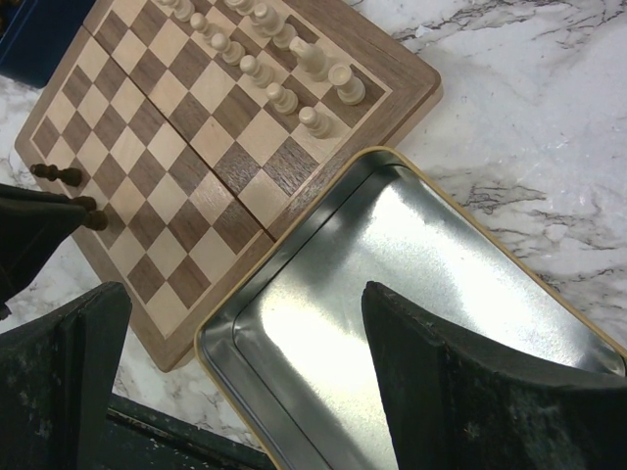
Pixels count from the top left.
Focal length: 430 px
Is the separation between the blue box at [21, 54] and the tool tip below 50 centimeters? Yes
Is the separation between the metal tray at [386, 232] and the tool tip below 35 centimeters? Yes
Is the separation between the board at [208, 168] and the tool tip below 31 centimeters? Yes
